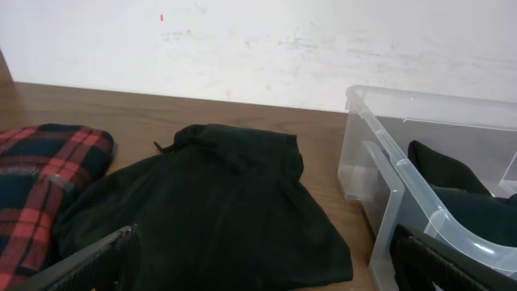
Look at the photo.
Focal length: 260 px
Ignoring sideways offset, the plaid cloth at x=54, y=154 is ahead of the fingertips along the approach axis by 0.210 m.
The gap between the jaw tips and the black garment at x=239, y=233 is about 0.169 m.
The side offset from the fingertips to the plaid cloth works out to 0.253 m to the left.
